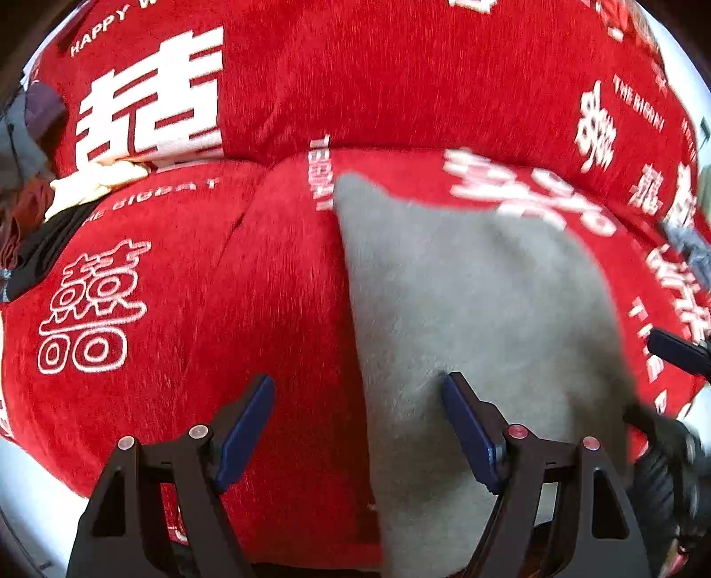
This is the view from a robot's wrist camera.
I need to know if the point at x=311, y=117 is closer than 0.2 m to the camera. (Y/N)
N
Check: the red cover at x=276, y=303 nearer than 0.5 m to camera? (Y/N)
Y
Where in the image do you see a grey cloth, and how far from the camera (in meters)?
x=480, y=311, 0.146 m
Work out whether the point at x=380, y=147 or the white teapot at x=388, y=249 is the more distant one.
not visible
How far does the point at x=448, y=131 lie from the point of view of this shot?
0.364 m
